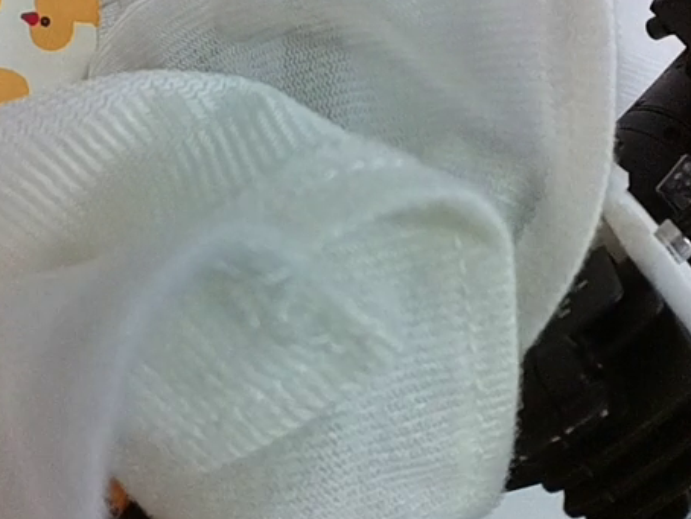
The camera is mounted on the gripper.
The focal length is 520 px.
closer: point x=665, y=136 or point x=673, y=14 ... point x=665, y=136
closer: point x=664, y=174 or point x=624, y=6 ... point x=664, y=174
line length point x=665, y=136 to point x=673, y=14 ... 6.7 cm
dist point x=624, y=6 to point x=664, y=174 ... 19.0 cm
